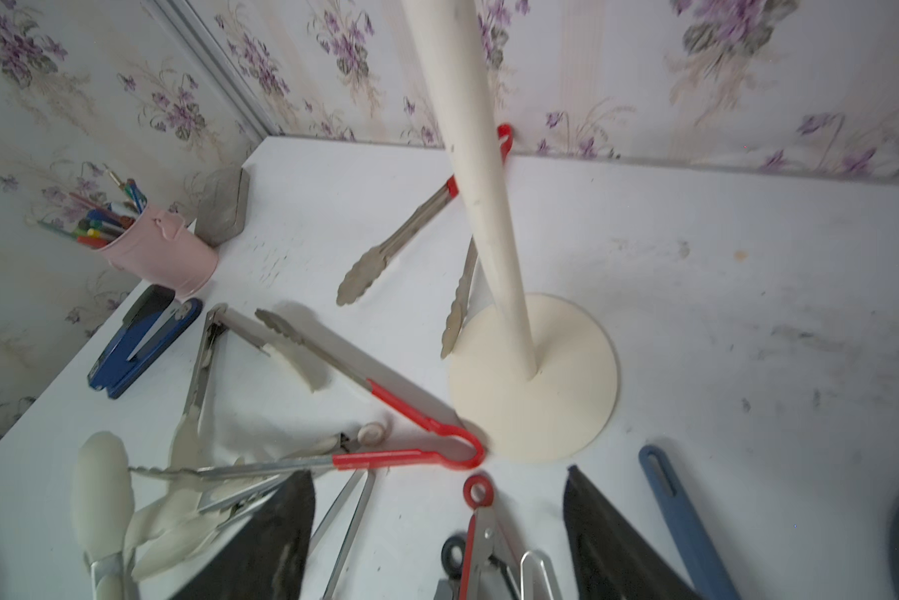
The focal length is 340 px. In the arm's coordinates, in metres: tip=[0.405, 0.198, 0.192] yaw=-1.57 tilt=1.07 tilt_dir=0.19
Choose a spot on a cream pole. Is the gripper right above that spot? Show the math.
Cream pole: pixel (444, 28)
Going straight down, the gripper lands at: (518, 517)
Gap right in the picture ≈ 0.025 m (measured in the arm's xy plane; from this camera angle, the point appears left of the landing spot)
Gap up in the picture ≈ 0.091 m
Picture right, in the arm's axes = (cos(yaw), sin(yaw)) = (cos(-1.57), sin(-1.57)) = (0.001, -1.000)
Picture up, in the arm's axes = (-sin(yaw), cos(yaw)) = (1.000, 0.001)
Move = gap right × picture right + gap up × picture up = 0.025 × (0.001, -1.000) + 0.091 × (1.000, 0.001) = (0.091, -0.025) m
Target = tip + move = (0.405, 0.198) + (0.091, -0.025) = (0.496, 0.173) m
Length of the move = √(0.091² + (-0.025)²) = 0.094 m
Lined up (within 0.02 m)? 0.094 ≥ 0.02, so no
